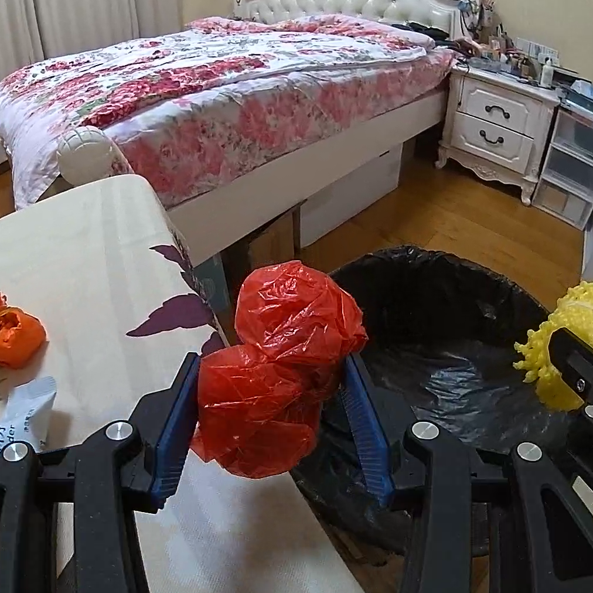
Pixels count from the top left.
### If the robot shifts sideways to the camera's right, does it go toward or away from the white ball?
away from

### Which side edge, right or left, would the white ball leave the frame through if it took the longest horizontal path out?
right

